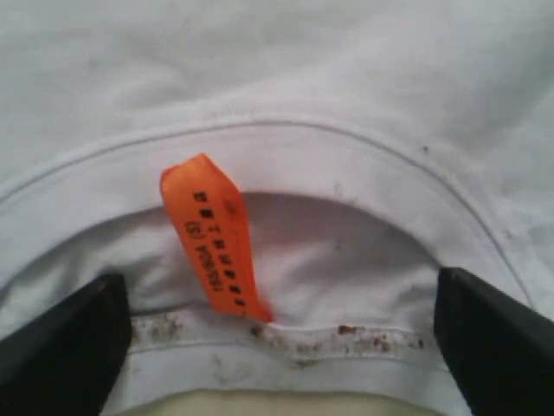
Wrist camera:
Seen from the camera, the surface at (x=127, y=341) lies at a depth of 11.8cm.
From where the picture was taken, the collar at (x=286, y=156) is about 11.1cm away.
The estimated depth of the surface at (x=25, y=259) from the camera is 11.1cm.
